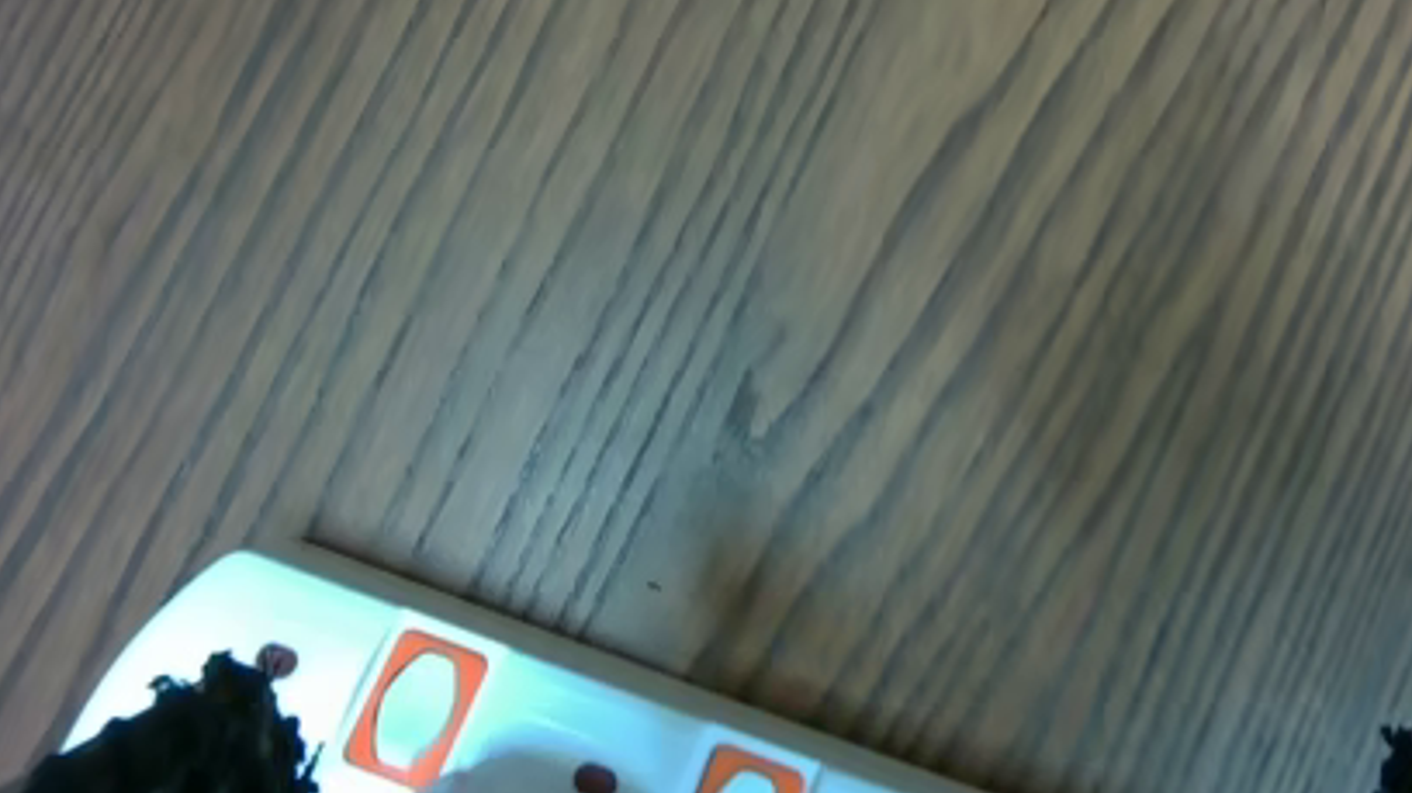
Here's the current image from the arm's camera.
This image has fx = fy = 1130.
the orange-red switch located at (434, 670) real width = 16 mm
